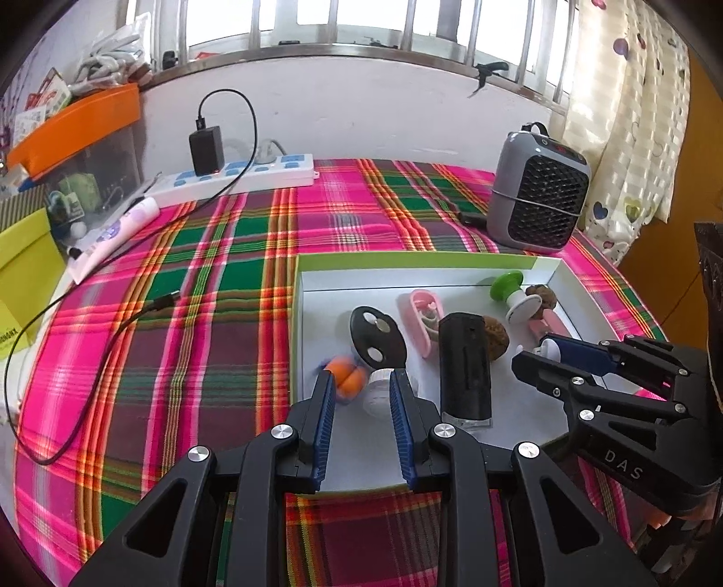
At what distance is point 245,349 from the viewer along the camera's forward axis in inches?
6.61

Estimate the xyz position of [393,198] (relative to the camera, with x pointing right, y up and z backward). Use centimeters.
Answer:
(4.0, 13.7, -33.2)

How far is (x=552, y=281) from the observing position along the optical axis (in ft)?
0.749

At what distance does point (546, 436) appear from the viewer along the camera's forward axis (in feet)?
0.444

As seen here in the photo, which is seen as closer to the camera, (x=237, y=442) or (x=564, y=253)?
(x=237, y=442)

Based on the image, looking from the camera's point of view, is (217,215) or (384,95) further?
(384,95)

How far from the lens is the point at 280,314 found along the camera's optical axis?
0.190 meters

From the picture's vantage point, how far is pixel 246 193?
32.2 centimetres

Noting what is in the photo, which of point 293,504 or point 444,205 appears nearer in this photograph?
point 293,504

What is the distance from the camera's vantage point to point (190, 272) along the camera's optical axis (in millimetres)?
213

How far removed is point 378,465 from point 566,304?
22.0 centimetres

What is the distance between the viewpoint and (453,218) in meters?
0.310

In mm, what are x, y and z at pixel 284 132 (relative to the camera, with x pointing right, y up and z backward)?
(-142, 322, -429)

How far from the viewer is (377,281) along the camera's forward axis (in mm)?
205

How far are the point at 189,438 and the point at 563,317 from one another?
302 mm

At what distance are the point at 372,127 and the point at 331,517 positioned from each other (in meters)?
0.564

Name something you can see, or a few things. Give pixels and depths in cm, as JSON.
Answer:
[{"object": "white bottle", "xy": [378, 392], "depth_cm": 13.0}, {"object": "orange toy", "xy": [347, 380], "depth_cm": 14.2}]

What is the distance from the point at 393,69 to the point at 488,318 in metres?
0.486
